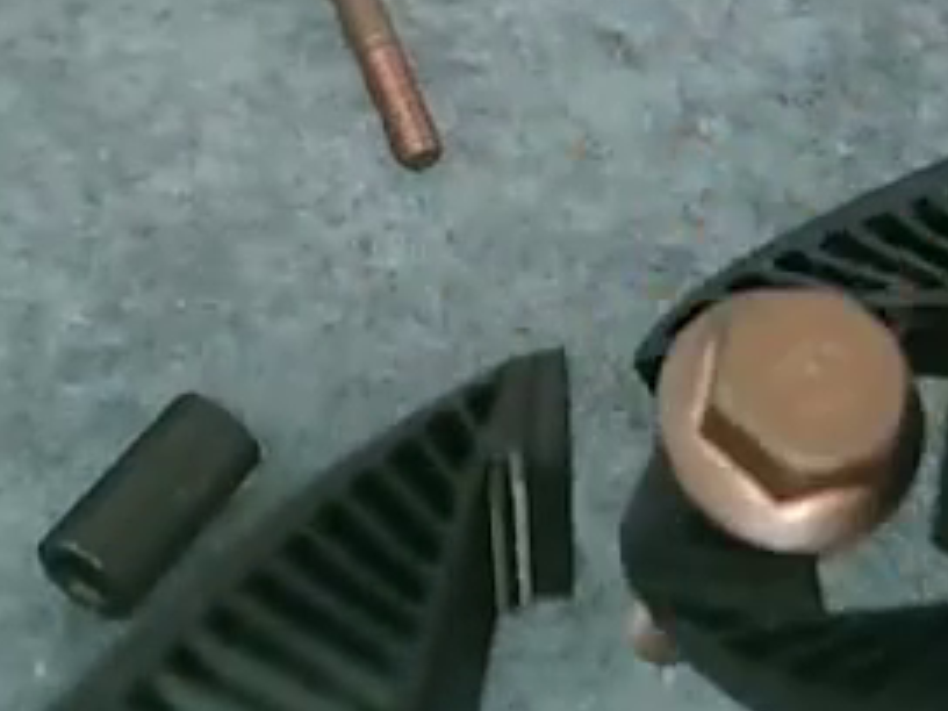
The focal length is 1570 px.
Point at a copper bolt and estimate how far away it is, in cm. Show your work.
Pixel: (782, 413)
Opposite edges: (656, 421), (921, 421)
Size in the image = 921 - 656 = 265 px
True size ≈ 2.1 cm
Depth = focal length * true size / size in the image = 1570 * 2.1 / 265 = 12.4 cm
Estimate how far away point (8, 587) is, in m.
0.25
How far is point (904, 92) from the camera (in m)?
0.38
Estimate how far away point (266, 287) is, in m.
0.29
